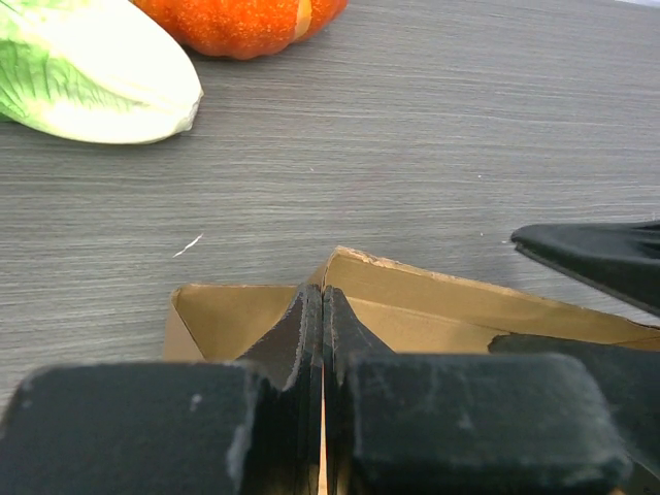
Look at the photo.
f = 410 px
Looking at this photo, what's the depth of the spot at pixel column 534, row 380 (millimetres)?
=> It's about 34 millimetres away.
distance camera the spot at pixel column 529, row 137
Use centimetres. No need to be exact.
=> About 40 centimetres from the camera.
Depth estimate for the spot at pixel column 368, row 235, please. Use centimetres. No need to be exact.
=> Roughly 32 centimetres from the viewpoint.
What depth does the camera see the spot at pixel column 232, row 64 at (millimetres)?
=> Looks like 342 millimetres.
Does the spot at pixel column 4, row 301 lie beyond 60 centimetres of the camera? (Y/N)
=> N
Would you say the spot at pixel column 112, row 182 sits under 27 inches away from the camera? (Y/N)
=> Y
